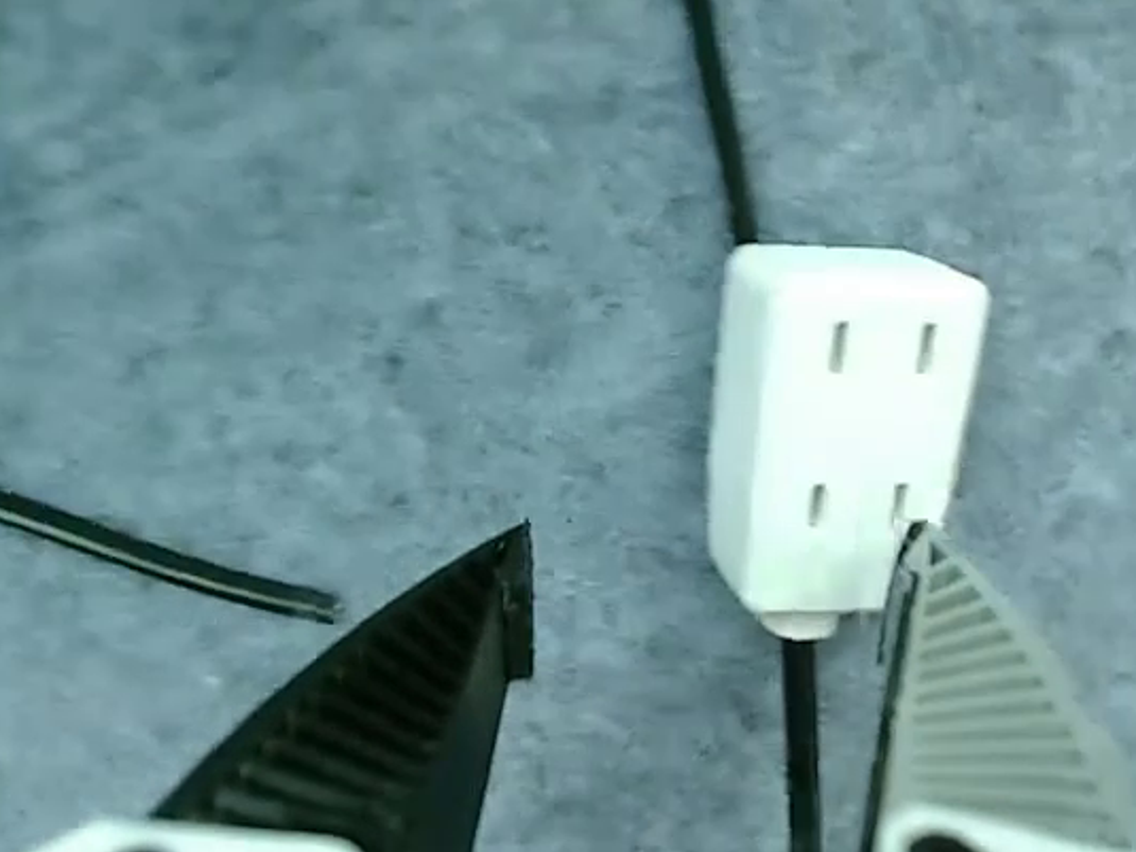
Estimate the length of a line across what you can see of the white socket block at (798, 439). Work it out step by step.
Physical size ≈ 3.4 cm
Endpoints: (711, 432), (958, 454)
Apparent size = √((958 − 711)² + (454 − 432)²) = 248 px
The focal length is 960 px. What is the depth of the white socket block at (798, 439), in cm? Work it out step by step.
Distance = focal length × physical size / apparent size = 960 × 3.4 / 248 = 13.2 cm
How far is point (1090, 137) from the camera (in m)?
0.130
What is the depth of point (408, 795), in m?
0.086
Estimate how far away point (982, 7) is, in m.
0.125
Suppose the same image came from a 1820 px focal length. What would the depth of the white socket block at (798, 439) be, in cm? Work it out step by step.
Distance = focal length × physical size / apparent size = 1820 × 3.4 / 248 = 25.0 cm
